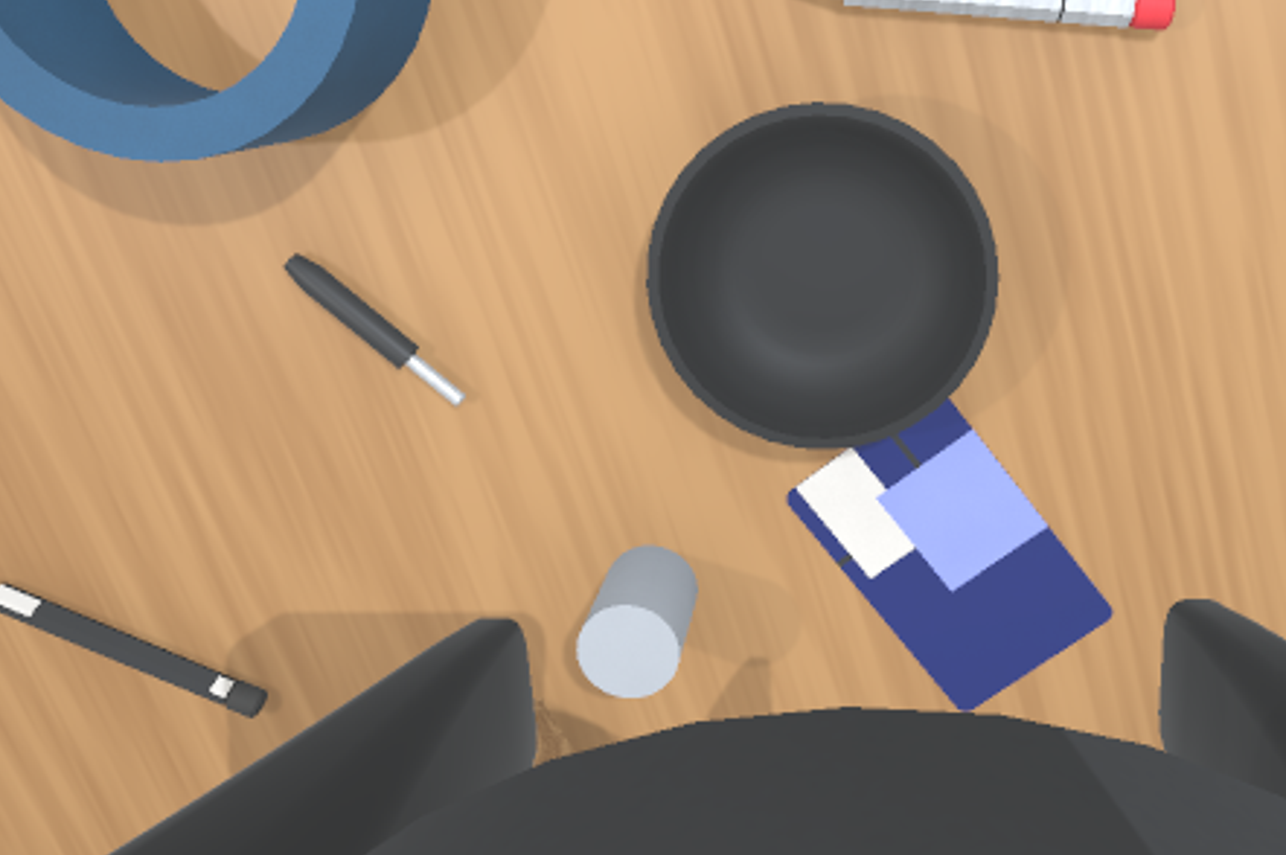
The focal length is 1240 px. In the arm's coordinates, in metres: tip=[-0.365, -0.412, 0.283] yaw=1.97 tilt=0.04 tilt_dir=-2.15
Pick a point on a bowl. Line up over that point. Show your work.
Bowl: at (821, 274)
Where the gripper would land: (851, 291)
Gap right in the image: about -0.008 m
Gap up in the image: about 0.004 m
Image right, in the arm's axes = (cos(yaw), sin(yaw)) = (cos(1.97), sin(1.97)) = (-0.389, 0.921)
Image up, in the arm's axes = (-sin(yaw), cos(yaw)) = (-0.921, -0.389)
Move = gap right * image right + gap up * image up = -0.008 * (-0.389, 0.921) + 0.004 * (-0.921, -0.389) = (-0.001, -0.009) m
New position = tip + move = (-0.365, -0.412) + (-0.001, -0.009) = (-0.366, -0.421) m
Length of the move = sqrt((-0.001)^2 + (-0.009)^2) = 0.009 m
Lined up to begin with (within 0.02 m)? 0.009 < 0.02, so yes
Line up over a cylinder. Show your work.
Cylinder: at (638, 623)
Where the gripper would land: (851, 291)
Gap right in the image: about -0.056 m
Gap up in the image: about -0.078 m
Image right, in the arm's axes = (cos(yaw), sin(yaw)) = (cos(1.97), sin(1.97)) = (-0.389, 0.921)
Image up, in the arm's axes = (-sin(yaw), cos(yaw)) = (-0.921, -0.389)
Move = gap right * image right + gap up * image up = -0.056 * (-0.389, 0.921) + (-0.078) * (-0.921, -0.389) = (0.094, -0.021) m
New position = tip + move = (-0.365, -0.412) + (0.094, -0.021) = (-0.271, -0.433) m
Length of the move = sqrt(0.094^2 + (-0.021)^2) = 0.096 m
Lined up to begin with (within 0.02 m)? 0.096 >= 0.02, so no
